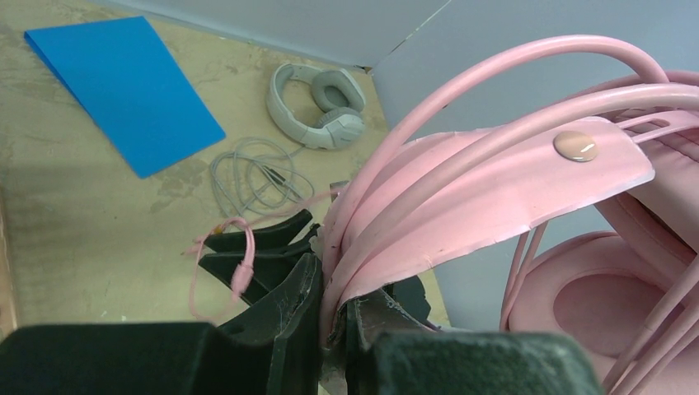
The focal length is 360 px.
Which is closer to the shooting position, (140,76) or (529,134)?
(529,134)

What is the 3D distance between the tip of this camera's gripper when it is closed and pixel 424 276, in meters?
0.707

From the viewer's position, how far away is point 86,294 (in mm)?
412

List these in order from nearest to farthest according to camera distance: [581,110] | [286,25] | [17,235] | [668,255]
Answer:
1. [581,110]
2. [668,255]
3. [17,235]
4. [286,25]

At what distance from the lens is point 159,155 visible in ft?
1.693

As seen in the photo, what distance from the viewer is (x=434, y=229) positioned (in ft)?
0.309

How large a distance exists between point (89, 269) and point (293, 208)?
30.9 cm

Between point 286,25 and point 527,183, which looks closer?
point 527,183

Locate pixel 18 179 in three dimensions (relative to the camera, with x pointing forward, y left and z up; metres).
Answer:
(0.406, 0.390, 0.024)

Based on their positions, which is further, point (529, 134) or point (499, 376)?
point (529, 134)

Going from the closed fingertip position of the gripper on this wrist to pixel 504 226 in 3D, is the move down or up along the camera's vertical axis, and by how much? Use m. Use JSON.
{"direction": "up", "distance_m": 0.018}

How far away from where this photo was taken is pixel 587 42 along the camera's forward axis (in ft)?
0.317

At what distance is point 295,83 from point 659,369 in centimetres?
73.1

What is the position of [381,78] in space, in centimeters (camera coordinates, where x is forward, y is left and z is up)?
(95.4, -7.1, 33.0)

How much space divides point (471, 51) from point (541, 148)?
0.759 m

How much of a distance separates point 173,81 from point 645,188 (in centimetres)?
61.8

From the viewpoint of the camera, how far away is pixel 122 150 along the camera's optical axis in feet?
1.590

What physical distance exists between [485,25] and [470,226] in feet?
2.593

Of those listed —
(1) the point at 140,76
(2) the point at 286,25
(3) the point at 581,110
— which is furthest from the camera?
(2) the point at 286,25

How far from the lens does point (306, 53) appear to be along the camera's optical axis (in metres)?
0.816

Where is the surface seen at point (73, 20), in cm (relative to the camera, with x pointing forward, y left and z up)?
(50.3, 40.4, 25.9)

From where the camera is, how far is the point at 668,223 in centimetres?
11.6

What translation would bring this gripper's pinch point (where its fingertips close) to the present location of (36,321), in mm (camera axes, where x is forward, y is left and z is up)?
(230, 335, -105)

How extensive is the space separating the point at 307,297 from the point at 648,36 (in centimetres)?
72.1

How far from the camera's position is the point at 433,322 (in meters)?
0.787

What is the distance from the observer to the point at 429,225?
95mm

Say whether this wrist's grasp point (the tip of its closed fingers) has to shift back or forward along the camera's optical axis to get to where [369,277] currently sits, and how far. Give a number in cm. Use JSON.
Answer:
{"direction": "back", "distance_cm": 5.6}
